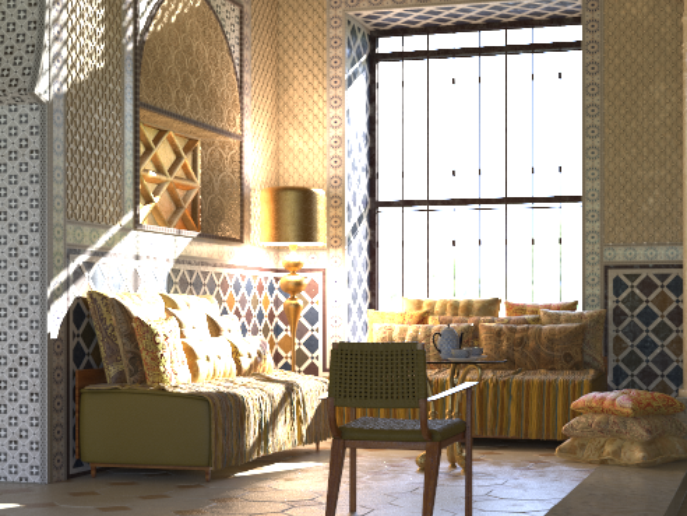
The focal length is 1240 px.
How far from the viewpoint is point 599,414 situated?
11431 millimetres

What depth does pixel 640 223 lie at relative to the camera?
44.6ft

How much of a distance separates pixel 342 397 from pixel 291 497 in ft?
5.82

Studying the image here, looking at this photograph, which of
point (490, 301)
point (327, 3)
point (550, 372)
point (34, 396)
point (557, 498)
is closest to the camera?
point (557, 498)

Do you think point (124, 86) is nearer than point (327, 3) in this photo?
Yes

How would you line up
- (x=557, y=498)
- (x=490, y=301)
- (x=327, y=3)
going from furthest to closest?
(x=327, y=3)
(x=490, y=301)
(x=557, y=498)

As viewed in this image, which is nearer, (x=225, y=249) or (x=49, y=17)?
(x=49, y=17)

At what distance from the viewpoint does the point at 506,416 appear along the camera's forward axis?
41.4 feet

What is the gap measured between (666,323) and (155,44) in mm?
6173

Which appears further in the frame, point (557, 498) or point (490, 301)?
point (490, 301)

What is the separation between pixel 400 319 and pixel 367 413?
4.37 feet

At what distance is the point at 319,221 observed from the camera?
13.9m

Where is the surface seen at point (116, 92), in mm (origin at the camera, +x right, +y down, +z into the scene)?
(-2044, -1484, 11427)

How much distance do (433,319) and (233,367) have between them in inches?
116

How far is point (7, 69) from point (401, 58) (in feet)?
20.9

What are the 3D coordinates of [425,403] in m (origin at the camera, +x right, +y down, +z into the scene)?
(0.51, 0.91, 7.69)

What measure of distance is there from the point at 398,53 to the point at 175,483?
728cm

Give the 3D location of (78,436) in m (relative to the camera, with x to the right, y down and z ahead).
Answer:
(-2.23, 1.51, 10.54)

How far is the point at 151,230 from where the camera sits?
11.9 metres

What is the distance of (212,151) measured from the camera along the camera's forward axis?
45.0ft

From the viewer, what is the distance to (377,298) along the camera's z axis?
15.6 metres

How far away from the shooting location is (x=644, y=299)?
13525 millimetres

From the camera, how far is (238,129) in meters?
13.9
